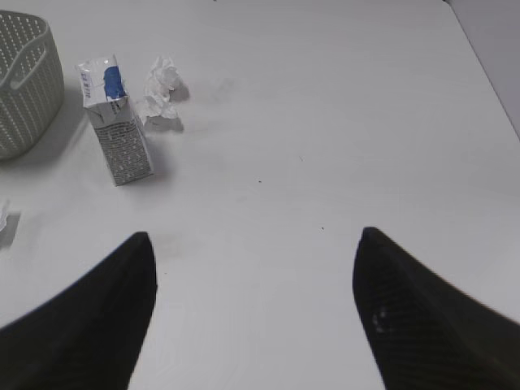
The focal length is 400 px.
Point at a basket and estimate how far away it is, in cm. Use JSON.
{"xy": [31, 75], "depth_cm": 37.4}
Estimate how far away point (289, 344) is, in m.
0.298
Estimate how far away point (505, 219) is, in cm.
36.6
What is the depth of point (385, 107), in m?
0.460
